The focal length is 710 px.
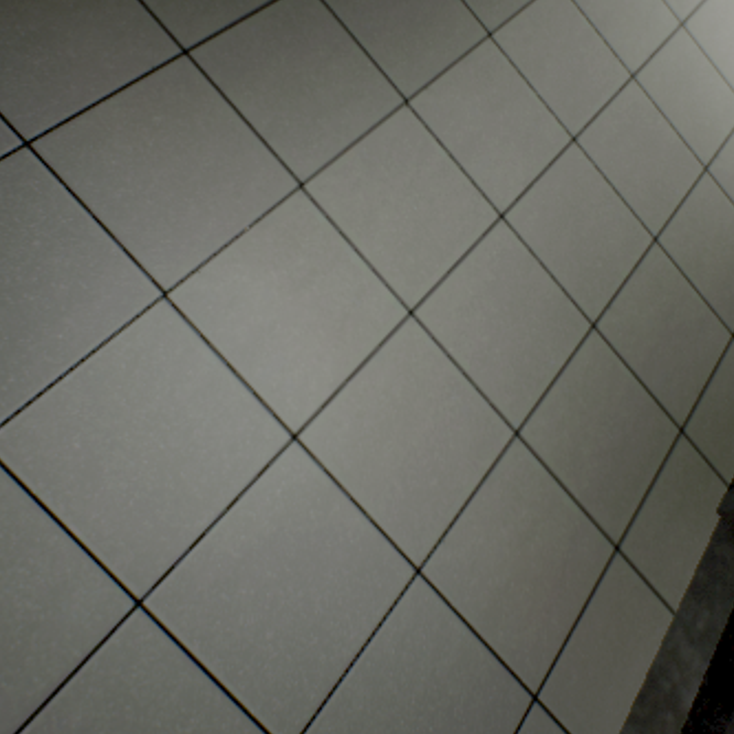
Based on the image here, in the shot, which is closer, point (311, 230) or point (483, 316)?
point (311, 230)

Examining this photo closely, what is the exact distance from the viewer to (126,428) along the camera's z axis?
179 cm

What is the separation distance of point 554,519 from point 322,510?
75cm

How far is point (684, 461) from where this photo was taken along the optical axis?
2.49m

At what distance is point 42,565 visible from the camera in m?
1.70

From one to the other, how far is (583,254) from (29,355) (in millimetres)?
1736

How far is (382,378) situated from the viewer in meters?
2.06

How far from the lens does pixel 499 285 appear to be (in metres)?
2.27

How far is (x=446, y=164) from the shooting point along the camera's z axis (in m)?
2.24

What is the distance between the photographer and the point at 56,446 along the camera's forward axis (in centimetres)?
173

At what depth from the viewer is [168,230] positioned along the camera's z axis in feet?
6.13

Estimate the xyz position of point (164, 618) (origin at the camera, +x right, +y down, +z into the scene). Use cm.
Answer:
(-45, 54, 179)

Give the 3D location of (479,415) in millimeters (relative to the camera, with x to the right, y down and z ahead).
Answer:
(348, 131, 2179)

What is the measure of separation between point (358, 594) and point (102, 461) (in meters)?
0.72

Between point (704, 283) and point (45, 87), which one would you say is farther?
point (704, 283)

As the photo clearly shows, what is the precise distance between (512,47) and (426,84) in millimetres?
449

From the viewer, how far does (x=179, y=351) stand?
6.07 ft

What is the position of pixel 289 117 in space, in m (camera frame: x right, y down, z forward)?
(-0.23, -0.75, 2.04)

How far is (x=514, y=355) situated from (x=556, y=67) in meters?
1.16

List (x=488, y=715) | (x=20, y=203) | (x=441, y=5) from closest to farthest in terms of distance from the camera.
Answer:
(x=20, y=203)
(x=488, y=715)
(x=441, y=5)

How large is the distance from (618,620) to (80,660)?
4.93 ft

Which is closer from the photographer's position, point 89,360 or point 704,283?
point 89,360

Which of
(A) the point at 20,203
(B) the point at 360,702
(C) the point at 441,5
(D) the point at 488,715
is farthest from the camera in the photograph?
(C) the point at 441,5
